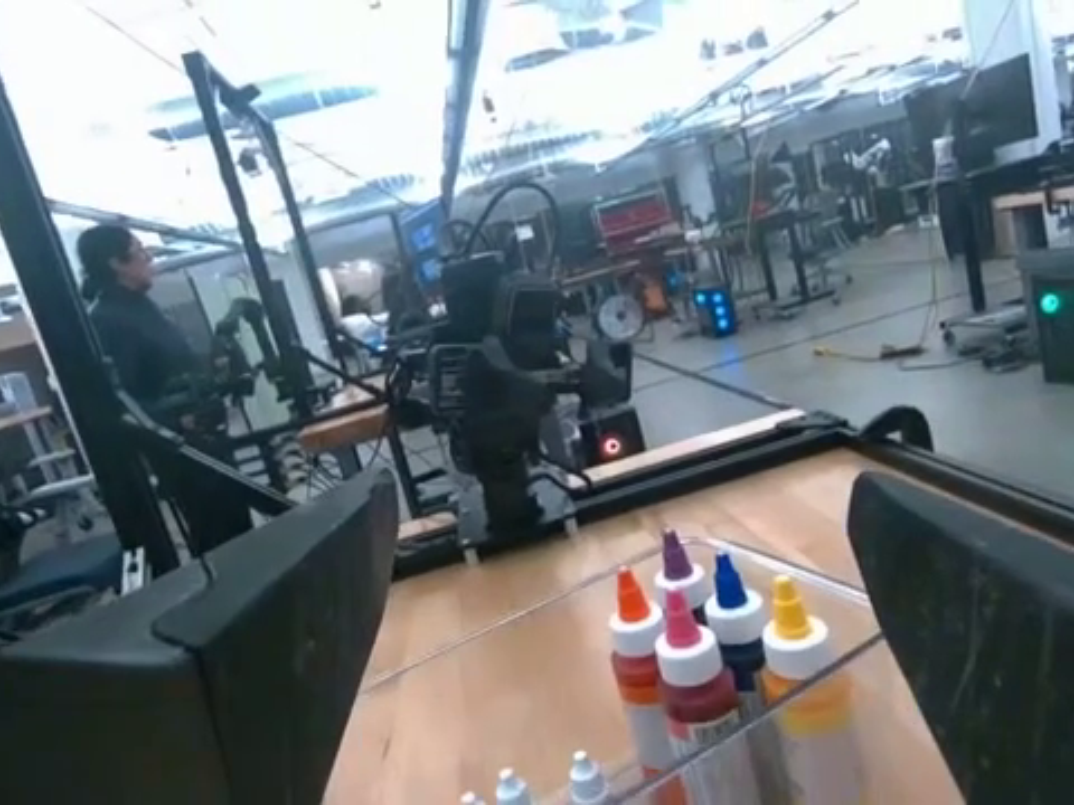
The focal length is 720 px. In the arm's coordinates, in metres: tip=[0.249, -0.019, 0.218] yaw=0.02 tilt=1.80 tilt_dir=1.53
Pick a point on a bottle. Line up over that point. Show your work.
Bottle: pixel (815, 716)
Spot straight below the gripper: below the picture
Gap right in the picture ≈ 0.058 m
Gap up in the picture ≈ 0.167 m
Picture right, in the arm's axes = (cos(yaw), sin(yaw)) = (cos(0.02), sin(0.02)) = (1.000, 0.020)
Picture up, in the arm's axes = (-sin(yaw), cos(yaw)) = (-0.020, 1.000)
Move = gap right × picture right + gap up × picture up = 0.058 × (1.000, 0.020) + 0.167 × (-0.020, 1.000) = (0.055, 0.168) m
Goal = tip + move = (0.249, -0.019) + (0.055, 0.168) = (0.304, 0.149) m
Length of the move = √(0.055² + 0.168²) = 0.177 m
Lined up before the move (within 0.02 m)? 0.177 ≥ 0.02, so no
